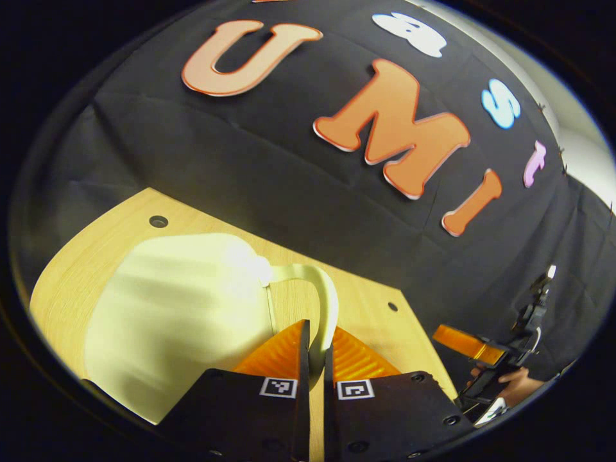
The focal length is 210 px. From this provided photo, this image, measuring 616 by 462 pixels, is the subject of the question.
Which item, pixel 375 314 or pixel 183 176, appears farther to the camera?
pixel 375 314

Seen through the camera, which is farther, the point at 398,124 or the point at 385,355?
the point at 385,355

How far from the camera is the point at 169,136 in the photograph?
40.8 centimetres

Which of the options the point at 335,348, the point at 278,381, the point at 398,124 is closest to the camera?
the point at 278,381

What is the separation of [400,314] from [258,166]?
81.9 cm

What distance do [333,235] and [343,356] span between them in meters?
0.583

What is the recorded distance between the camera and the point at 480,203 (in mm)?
535

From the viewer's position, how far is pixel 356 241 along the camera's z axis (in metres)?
0.686

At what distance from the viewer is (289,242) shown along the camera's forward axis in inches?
27.09

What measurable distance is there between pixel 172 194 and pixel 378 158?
62.2cm

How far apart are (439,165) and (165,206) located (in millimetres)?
878

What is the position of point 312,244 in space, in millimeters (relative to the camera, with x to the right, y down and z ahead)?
(16, 50, 691)

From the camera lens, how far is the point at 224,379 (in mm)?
58

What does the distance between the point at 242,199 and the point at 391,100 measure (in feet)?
1.654

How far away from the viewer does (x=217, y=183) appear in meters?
0.528

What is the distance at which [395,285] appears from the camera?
89.4cm

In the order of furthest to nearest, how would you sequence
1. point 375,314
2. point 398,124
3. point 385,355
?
point 375,314 → point 385,355 → point 398,124

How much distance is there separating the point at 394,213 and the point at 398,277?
1.341ft

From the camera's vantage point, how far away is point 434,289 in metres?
0.697

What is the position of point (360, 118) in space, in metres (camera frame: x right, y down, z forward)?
(0.121, -0.308, 0.413)

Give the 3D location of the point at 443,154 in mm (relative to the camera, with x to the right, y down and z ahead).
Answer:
(385, -252, 458)

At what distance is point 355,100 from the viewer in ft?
1.255

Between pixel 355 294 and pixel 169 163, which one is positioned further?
pixel 355 294
